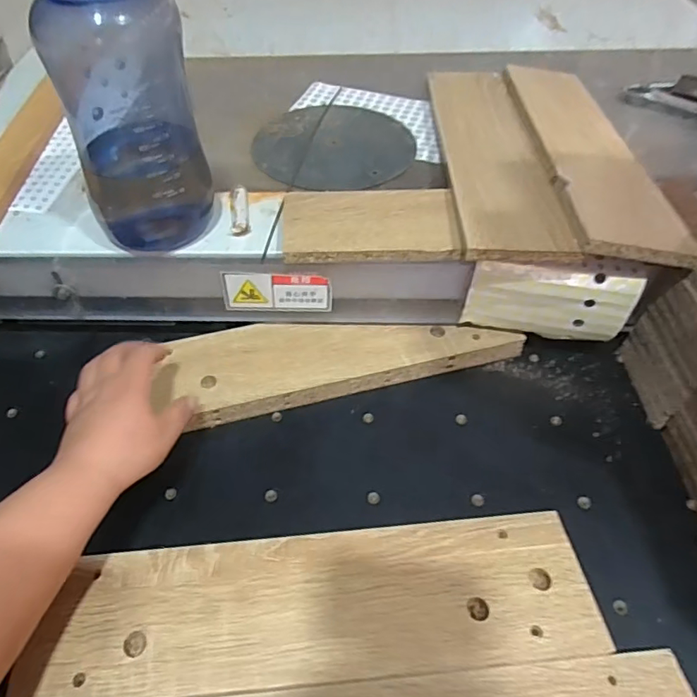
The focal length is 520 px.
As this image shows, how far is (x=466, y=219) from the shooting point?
449mm

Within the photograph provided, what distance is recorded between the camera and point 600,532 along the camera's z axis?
0.425m

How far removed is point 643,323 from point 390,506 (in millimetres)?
286

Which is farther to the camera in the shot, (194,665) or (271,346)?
(271,346)

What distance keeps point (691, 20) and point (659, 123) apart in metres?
0.314

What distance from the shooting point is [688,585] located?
409 mm

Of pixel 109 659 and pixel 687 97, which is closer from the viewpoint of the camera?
pixel 109 659

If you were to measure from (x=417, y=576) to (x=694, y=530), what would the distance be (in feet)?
0.735

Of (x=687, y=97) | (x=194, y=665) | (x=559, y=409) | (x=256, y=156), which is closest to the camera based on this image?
(x=194, y=665)

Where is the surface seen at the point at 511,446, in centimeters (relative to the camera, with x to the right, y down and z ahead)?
(13.6, 8.3, 47.0)

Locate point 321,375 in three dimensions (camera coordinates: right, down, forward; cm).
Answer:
(-2.8, 2.4, 47.8)

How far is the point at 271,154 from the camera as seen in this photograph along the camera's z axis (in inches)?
22.05

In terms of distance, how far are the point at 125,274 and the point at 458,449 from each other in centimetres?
33.6

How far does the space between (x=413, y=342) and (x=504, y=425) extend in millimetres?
109

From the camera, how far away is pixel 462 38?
758 mm

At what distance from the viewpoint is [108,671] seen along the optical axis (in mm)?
322

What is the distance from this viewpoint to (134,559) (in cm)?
36.5

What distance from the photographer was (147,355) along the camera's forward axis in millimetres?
401

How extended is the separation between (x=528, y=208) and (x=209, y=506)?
36.4 cm

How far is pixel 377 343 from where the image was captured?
1.656ft

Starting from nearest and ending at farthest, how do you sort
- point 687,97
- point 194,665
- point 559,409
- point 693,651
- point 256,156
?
point 194,665 < point 693,651 < point 559,409 < point 256,156 < point 687,97

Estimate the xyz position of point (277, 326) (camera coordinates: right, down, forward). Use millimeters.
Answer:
(-73, -23, 511)
